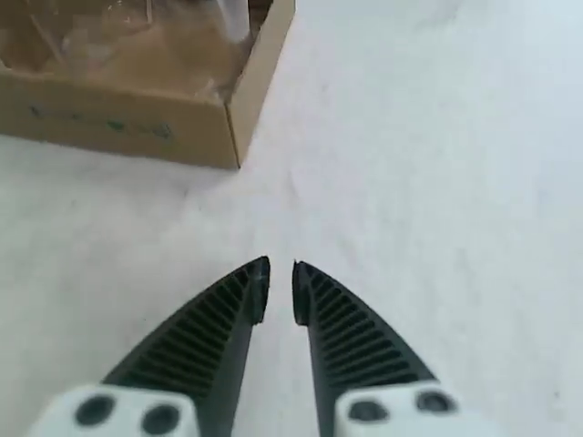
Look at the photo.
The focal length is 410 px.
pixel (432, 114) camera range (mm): 250
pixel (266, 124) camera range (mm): 247
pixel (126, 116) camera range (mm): 204
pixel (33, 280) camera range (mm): 196
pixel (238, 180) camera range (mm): 225
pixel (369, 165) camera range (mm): 230
